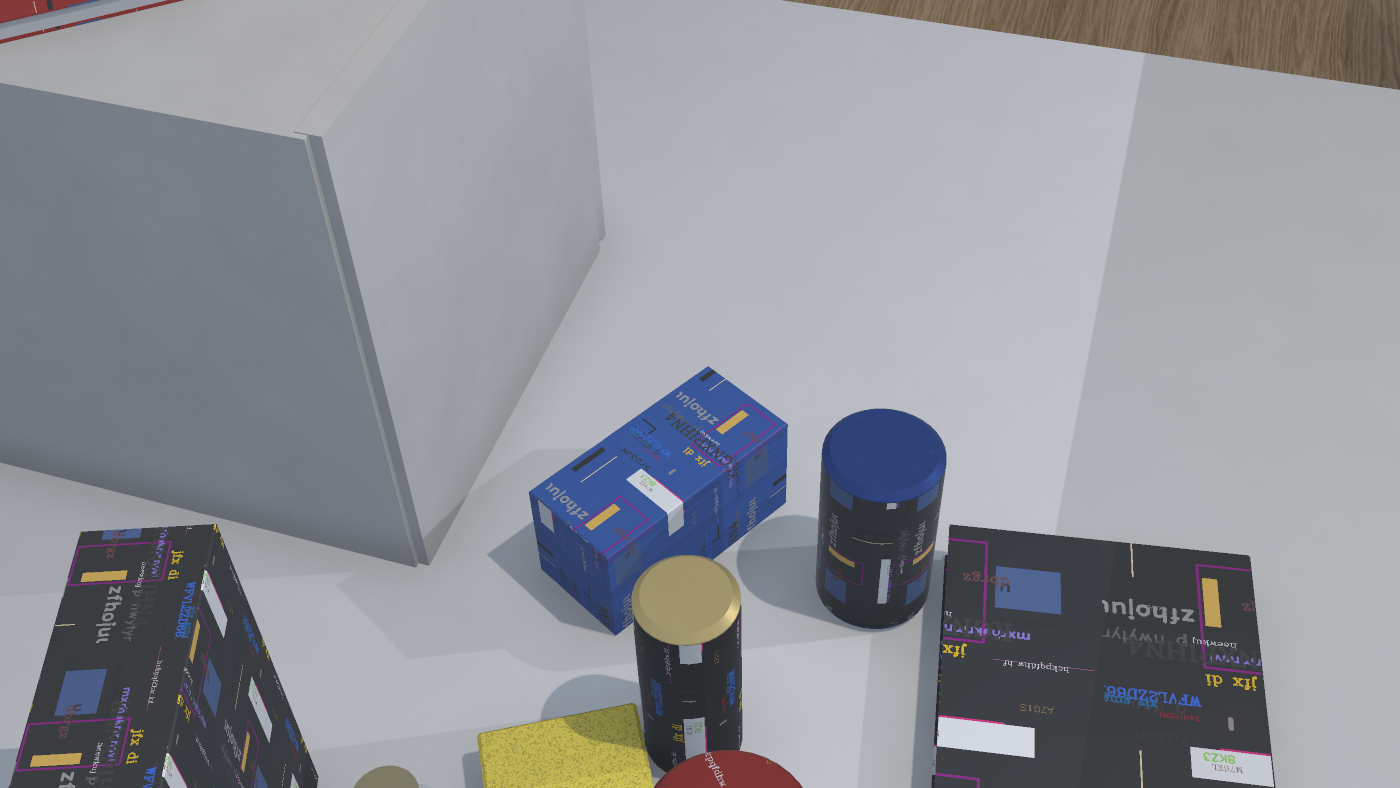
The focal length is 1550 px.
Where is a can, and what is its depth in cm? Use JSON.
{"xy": [878, 516], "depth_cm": 81.0}
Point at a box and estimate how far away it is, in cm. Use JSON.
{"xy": [660, 493], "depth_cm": 86.6}
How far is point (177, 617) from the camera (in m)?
0.64
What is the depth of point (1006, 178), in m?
1.16
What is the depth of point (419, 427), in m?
0.87
